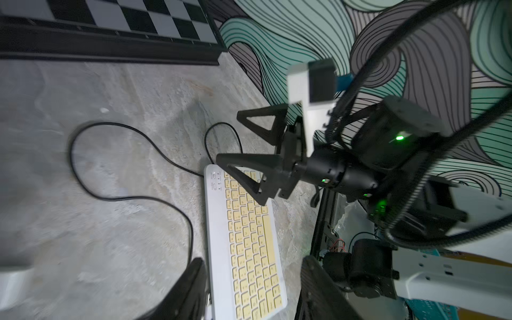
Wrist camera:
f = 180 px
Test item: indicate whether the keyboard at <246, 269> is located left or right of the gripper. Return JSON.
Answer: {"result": "left"}
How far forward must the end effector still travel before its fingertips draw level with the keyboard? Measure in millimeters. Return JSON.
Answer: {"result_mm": 134}
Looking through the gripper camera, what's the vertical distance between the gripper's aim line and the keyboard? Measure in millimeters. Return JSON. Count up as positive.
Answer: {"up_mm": -201}
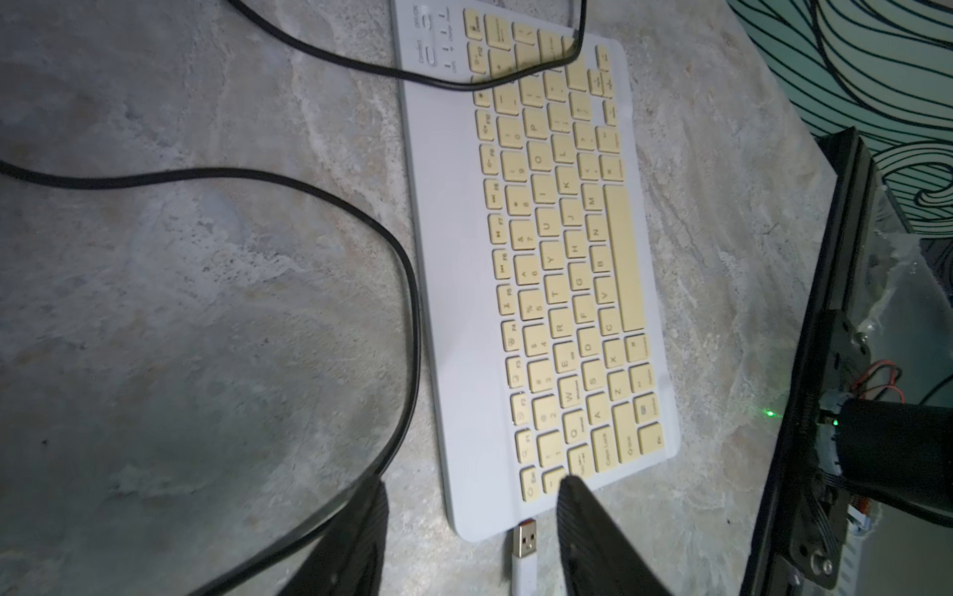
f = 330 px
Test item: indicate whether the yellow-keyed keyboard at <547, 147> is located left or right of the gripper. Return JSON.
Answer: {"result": "right"}
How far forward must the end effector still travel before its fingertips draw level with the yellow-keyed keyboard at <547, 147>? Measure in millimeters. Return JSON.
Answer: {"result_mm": 139}
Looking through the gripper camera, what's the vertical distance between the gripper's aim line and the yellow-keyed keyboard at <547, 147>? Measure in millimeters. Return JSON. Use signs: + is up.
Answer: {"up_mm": 77}
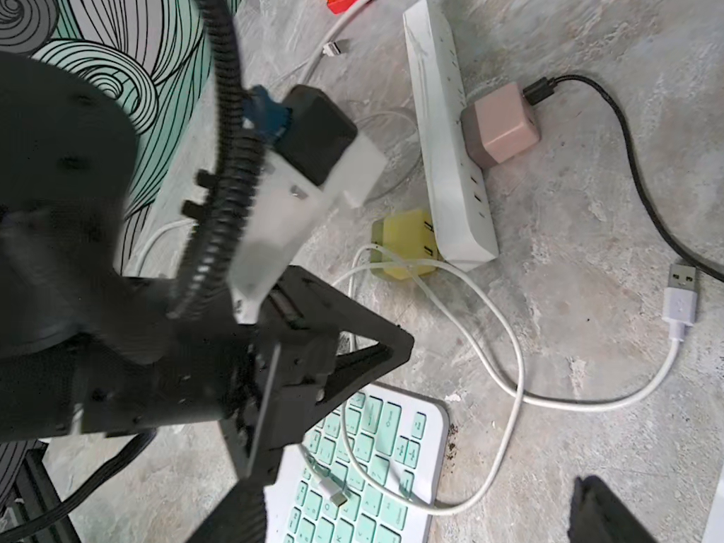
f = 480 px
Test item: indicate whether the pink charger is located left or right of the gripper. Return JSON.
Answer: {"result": "right"}
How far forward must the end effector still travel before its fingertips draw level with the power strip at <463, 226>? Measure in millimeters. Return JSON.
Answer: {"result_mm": 210}
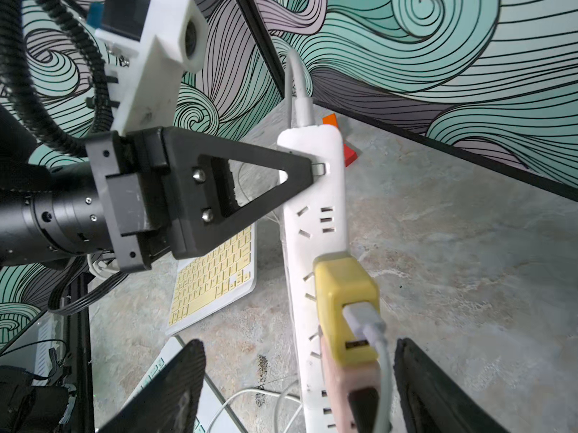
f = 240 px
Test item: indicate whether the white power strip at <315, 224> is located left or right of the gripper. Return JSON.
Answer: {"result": "right"}
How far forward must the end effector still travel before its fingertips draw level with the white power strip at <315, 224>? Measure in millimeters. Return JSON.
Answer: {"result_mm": 77}
